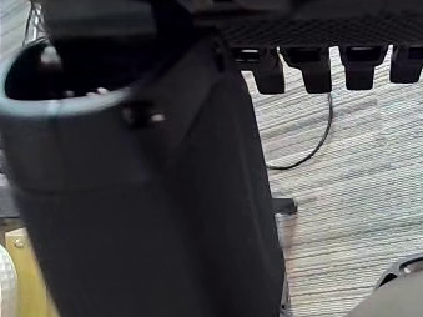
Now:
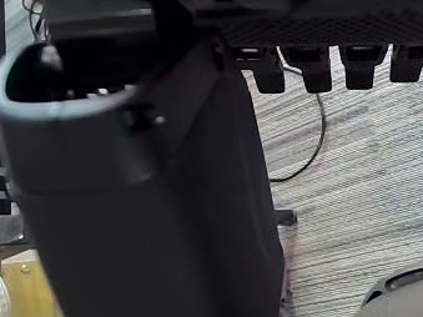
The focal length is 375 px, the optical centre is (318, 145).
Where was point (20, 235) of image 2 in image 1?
hidden
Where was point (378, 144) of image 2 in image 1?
[385, 138]
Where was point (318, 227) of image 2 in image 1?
[319, 218]
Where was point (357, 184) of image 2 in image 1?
[361, 177]
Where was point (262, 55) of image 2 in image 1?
on the gripper
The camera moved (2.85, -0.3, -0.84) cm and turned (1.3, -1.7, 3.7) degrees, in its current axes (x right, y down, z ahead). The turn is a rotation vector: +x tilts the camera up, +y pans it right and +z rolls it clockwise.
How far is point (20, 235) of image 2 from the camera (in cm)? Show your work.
Match in image 1: hidden, so can't triangulate
Depth by eye ≈ 30.3 cm
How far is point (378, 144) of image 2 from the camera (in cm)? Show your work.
Match in image 1: (385, 138)
Lens distortion: small
With the camera's turn undone = (385, 138) rotated by (-1.3, 1.7, -3.7) degrees = (396, 142)
Shift in x = 396 - 378 = 18 px
Pixels from centre = 396 - 318 = 78 px
Depth = (focal length · move right - pixels from centre · move ahead) / shift = (375 · 2.85 - 78 · (-0.84)) / 18 = (1068.75 - (-65.52)) / 18 = 1134.27 / 18 = 63.0 cm
